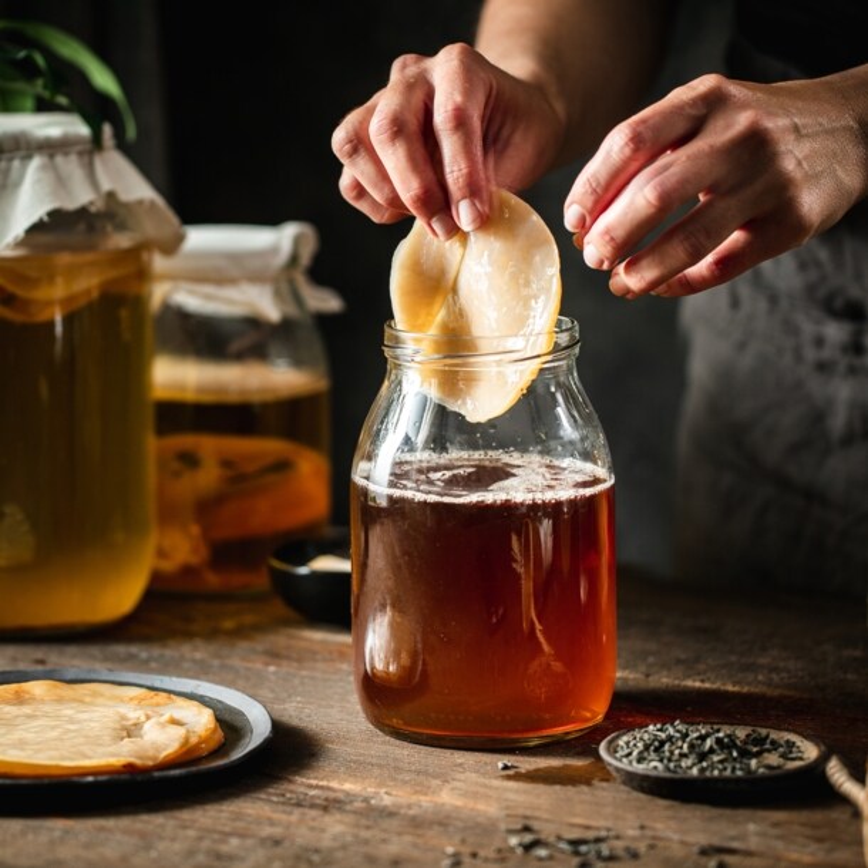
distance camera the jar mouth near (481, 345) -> Its depth is about 90.7 cm.
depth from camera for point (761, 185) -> The camera is 91.2 cm from point (761, 185).
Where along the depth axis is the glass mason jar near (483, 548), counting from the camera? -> 89.5 cm, roughly.
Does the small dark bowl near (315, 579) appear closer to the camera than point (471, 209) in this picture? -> no
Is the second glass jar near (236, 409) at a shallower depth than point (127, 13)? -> yes
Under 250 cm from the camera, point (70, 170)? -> yes
